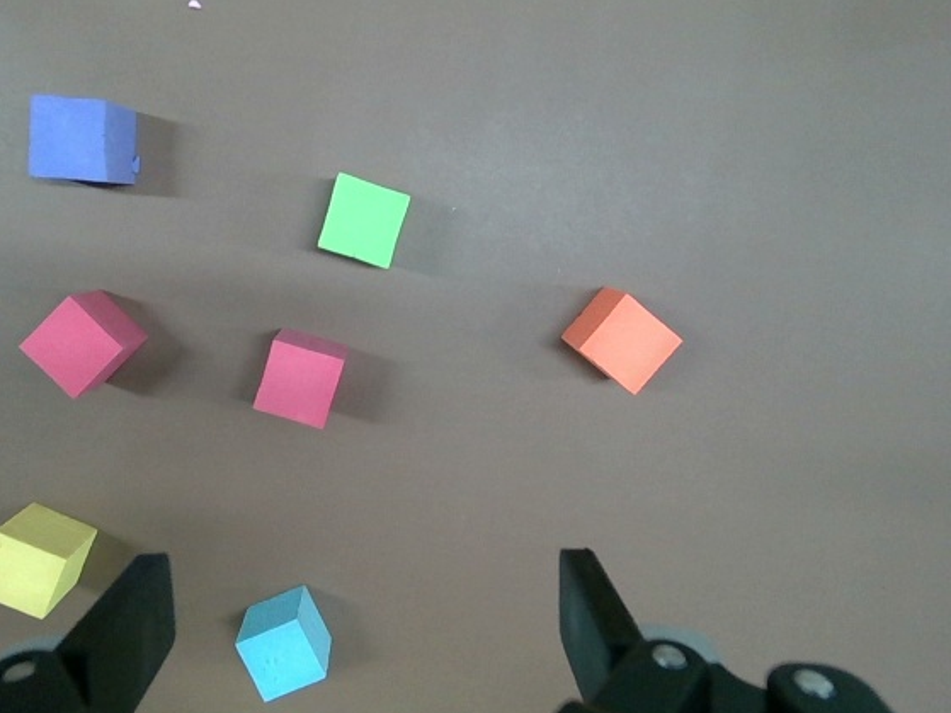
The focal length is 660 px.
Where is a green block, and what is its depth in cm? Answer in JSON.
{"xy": [366, 213], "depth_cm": 50.7}
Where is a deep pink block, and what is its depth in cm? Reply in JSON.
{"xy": [87, 337], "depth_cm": 51.8}
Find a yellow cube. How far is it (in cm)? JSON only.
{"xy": [38, 550], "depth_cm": 53.9}
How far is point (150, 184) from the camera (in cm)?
56.0
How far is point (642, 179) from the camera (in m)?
0.56
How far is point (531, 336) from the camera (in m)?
0.58
